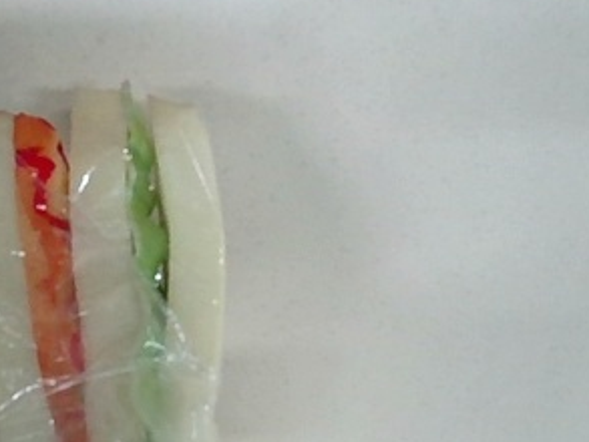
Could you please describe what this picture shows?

Part of a plastic-wrapped sandwich with white bread and orange-red and green fillings lies at the left on a plain, pale surface.

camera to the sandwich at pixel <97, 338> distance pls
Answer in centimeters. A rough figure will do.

14cm.

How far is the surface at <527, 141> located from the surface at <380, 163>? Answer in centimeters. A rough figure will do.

4cm.

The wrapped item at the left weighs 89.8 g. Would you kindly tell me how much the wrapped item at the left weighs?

89.8 g

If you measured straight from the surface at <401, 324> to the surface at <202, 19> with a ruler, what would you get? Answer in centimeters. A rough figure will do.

10cm.

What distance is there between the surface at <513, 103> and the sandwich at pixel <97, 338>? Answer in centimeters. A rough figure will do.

14cm.

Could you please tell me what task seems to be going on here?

Possibly picking up a wrapped sandwich

